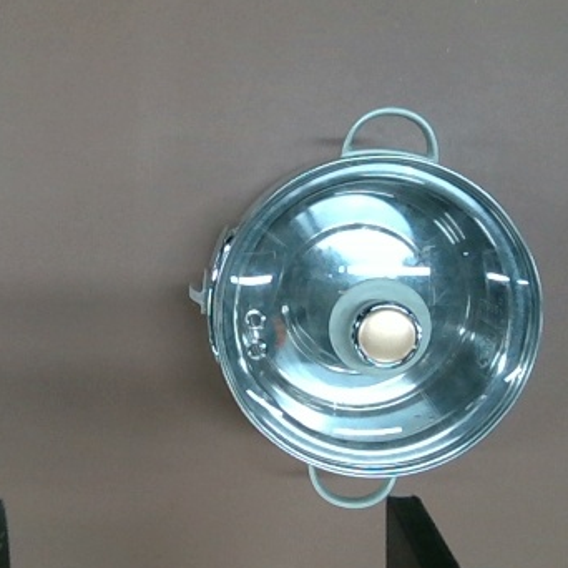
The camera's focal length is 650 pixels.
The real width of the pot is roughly 24 cm.
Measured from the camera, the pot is 44 cm away.
